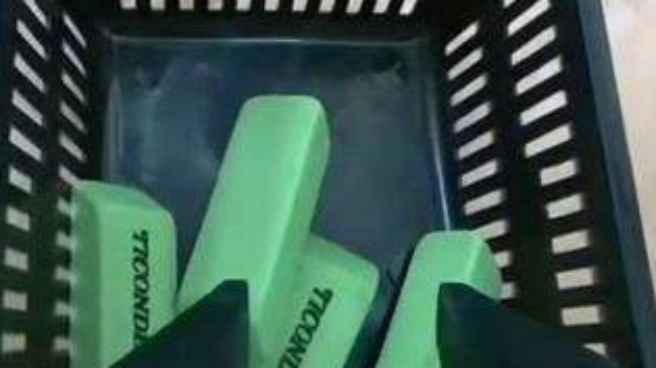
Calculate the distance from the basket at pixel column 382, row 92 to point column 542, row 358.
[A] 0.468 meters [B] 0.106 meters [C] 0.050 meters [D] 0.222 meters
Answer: [B]
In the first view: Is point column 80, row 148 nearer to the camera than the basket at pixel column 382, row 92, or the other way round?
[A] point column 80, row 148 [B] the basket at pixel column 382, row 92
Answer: [A]
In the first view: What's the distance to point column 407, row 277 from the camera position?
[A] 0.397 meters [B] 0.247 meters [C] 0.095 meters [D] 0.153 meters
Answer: [D]
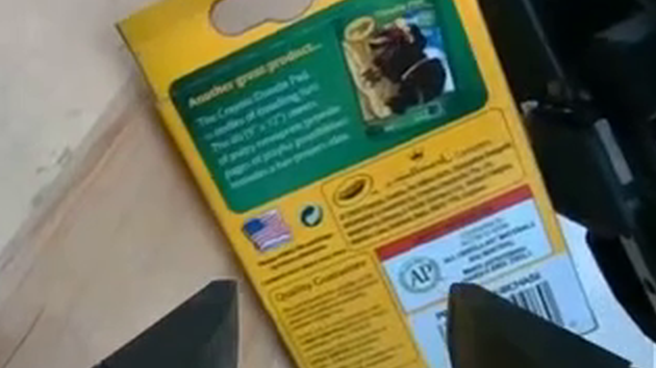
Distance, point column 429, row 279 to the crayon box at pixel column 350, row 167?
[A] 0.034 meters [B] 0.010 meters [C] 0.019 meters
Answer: [A]
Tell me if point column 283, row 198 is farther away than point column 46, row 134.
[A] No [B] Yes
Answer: [B]
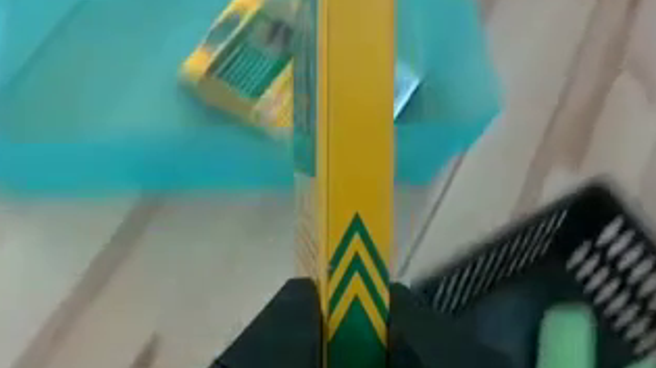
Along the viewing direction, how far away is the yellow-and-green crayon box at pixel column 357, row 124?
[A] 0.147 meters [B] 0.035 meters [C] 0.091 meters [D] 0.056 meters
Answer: [C]
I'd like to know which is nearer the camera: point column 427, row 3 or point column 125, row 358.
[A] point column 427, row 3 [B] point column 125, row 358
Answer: [B]
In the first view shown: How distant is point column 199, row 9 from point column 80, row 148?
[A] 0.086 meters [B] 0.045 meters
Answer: [B]
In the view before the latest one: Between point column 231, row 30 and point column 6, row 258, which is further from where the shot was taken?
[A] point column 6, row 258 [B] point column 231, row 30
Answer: [B]
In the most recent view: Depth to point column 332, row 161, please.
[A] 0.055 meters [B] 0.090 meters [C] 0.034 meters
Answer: [B]
